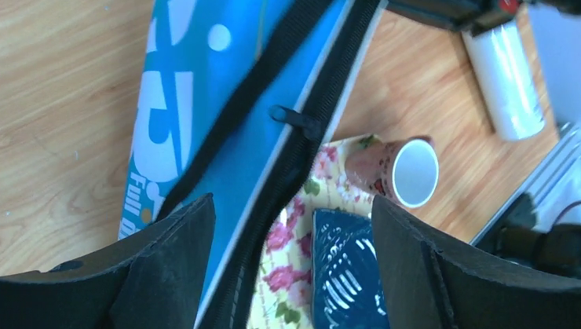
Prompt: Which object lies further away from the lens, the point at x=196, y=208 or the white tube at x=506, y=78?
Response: white tube at x=506, y=78

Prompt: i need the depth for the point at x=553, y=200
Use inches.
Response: 25.6

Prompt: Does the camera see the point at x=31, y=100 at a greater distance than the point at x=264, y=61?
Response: Yes.

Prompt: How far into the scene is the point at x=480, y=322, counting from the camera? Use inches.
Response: 2.4

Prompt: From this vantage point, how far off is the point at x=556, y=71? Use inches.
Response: 25.2

